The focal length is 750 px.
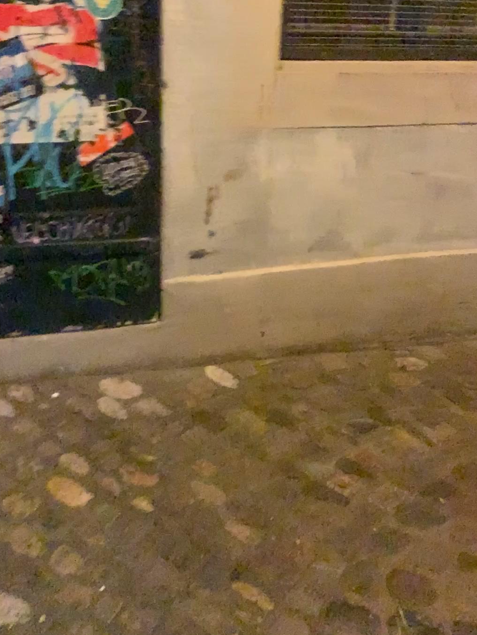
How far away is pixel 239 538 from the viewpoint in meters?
1.74

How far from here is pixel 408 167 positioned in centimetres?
239

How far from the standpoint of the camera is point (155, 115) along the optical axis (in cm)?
203

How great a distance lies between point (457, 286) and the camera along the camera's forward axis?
264 centimetres

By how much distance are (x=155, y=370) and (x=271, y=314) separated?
412mm

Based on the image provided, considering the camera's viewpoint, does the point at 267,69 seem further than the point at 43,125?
Yes

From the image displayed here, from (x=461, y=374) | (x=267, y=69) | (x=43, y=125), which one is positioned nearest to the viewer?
(x=43, y=125)

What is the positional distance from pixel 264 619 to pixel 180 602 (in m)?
0.18

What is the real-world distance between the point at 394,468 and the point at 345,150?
0.96 meters

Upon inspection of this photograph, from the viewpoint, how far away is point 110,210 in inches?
82.2

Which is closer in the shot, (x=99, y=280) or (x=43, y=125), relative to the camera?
(x=43, y=125)

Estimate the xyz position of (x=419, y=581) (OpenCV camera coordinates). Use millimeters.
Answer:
(389, 569, 1637)

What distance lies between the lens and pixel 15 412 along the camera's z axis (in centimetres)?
208

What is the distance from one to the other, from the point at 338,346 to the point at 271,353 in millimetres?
247

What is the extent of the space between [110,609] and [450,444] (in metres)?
1.07

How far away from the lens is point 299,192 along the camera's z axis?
2.28 meters

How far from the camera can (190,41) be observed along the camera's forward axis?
198 cm

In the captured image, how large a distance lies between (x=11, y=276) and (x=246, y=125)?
2.58ft

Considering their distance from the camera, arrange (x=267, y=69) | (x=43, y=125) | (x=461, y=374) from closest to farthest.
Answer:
(x=43, y=125), (x=267, y=69), (x=461, y=374)

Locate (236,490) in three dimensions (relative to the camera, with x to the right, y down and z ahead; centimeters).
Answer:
(-1, 43, 188)

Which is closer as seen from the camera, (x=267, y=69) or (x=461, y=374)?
(x=267, y=69)

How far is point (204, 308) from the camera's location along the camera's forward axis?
7.59ft

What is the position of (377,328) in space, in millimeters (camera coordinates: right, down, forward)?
(475, 39, 2579)
